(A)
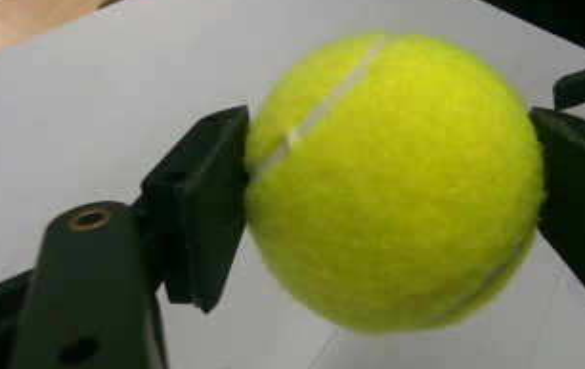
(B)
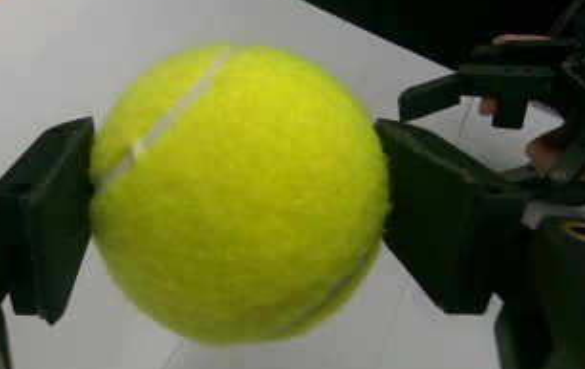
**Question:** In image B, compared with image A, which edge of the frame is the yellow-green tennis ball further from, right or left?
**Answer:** right

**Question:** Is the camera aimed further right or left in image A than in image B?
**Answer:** left

